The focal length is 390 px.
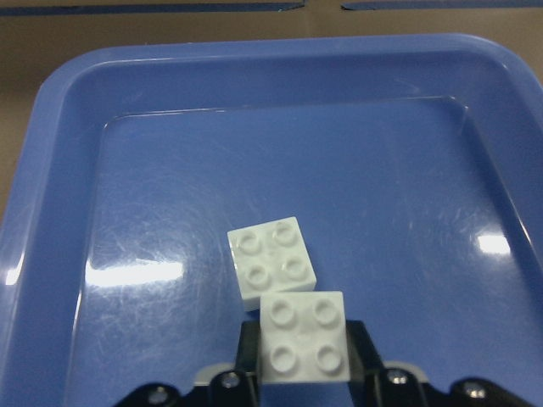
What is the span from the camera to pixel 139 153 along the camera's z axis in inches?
8.67

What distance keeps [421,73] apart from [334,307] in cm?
16.0

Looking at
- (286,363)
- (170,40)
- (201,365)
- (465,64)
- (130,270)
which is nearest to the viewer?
(286,363)

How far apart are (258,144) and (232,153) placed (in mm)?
16

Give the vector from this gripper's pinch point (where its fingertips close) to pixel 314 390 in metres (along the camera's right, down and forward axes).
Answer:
(0.005, 0.019, 0.002)

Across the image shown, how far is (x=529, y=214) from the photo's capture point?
0.198 m

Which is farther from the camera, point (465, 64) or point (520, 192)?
point (465, 64)

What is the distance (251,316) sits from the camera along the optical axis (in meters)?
0.176

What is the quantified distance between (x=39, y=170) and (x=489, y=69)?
24.2 centimetres

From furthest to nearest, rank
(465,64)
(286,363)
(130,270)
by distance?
(465,64) → (130,270) → (286,363)

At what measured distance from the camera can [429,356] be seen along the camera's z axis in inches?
6.68

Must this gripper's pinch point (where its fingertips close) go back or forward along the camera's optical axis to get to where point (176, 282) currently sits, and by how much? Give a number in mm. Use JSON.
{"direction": "forward", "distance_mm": 23}

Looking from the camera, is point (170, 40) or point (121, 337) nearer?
point (121, 337)

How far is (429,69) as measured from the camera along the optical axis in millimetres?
236

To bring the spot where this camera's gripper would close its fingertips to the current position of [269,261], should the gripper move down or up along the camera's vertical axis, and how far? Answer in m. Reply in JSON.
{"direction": "up", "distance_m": 0.033}

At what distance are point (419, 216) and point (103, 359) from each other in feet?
0.535

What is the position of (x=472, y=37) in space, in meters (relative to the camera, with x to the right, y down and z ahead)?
(0.117, -0.098, 0.232)

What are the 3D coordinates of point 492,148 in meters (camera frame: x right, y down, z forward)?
(0.123, -0.031, 0.222)

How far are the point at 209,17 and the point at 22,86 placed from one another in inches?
5.23

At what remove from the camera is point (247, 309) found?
171mm

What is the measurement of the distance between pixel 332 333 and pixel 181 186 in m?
0.111

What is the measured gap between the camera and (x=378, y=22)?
29.0 cm

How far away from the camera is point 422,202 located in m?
0.209

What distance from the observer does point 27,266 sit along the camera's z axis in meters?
0.156

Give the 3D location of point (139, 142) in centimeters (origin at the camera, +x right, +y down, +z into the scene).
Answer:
(-7.6, -3.5, 22.4)

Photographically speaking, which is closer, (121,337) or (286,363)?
(286,363)

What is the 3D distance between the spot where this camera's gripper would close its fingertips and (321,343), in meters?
0.015
